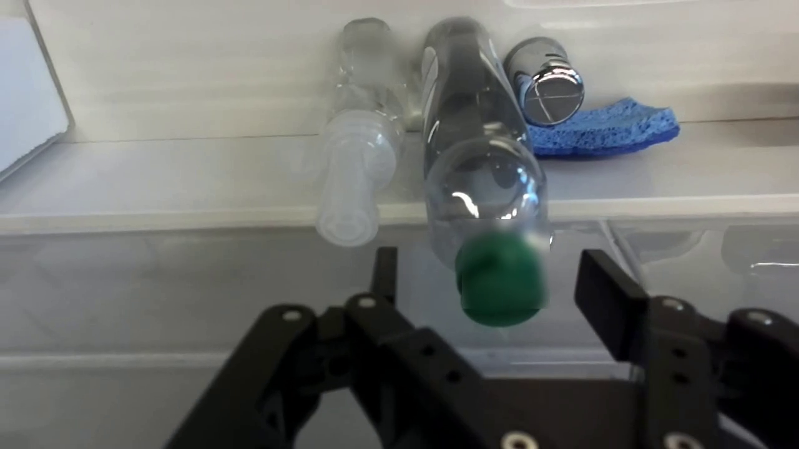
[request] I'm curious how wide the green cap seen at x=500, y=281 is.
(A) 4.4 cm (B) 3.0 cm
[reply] (B) 3.0 cm
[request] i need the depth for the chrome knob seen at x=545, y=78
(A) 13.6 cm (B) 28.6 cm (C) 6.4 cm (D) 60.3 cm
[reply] (B) 28.6 cm
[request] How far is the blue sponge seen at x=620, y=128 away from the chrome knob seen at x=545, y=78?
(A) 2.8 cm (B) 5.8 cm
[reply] (B) 5.8 cm
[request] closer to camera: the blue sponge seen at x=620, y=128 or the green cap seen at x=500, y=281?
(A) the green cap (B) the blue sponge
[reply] (A) the green cap
